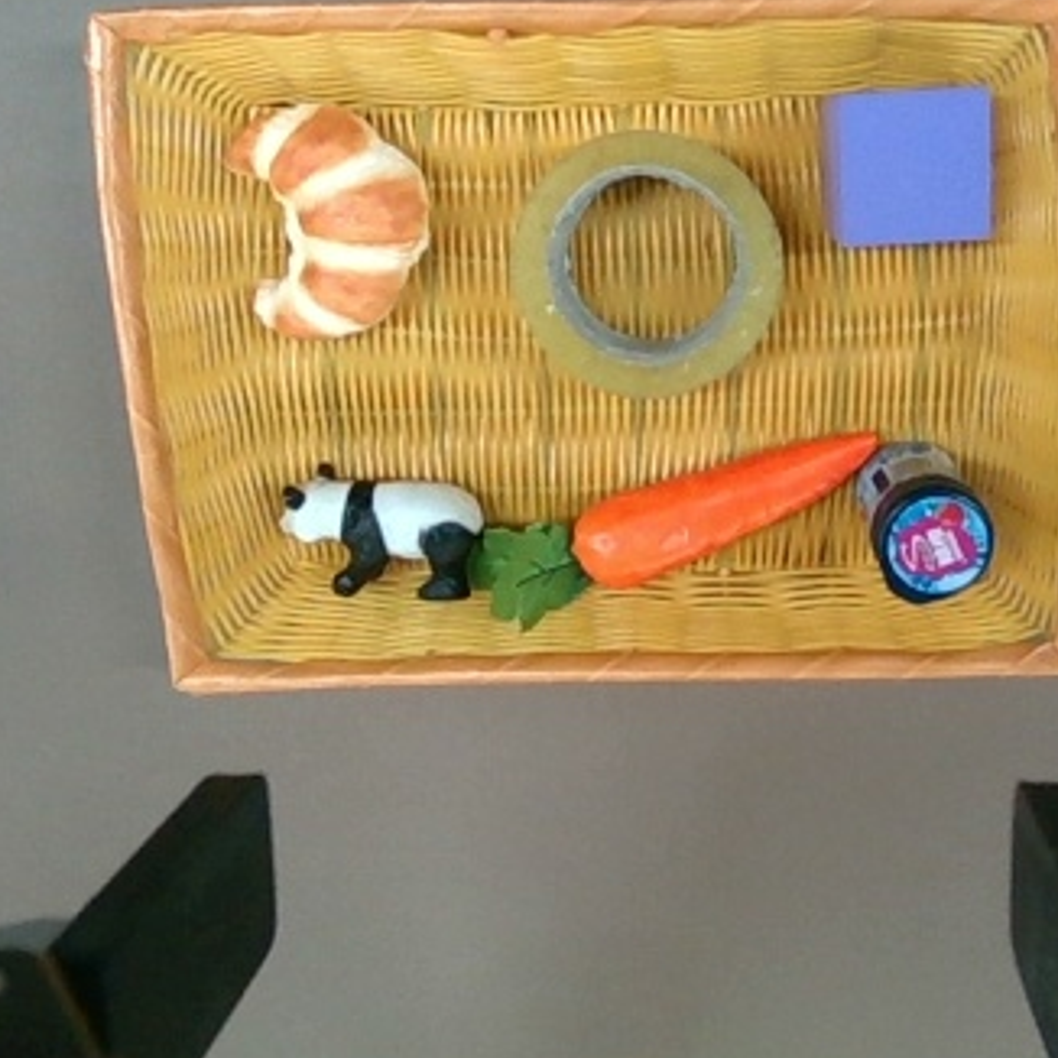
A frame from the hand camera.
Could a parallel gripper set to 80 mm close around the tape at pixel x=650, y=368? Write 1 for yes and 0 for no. 0
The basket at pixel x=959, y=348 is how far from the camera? 575 mm
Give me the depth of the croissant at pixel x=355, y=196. 514 mm
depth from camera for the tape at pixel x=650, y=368 528 mm
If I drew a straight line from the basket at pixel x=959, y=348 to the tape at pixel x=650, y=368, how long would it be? 146 mm
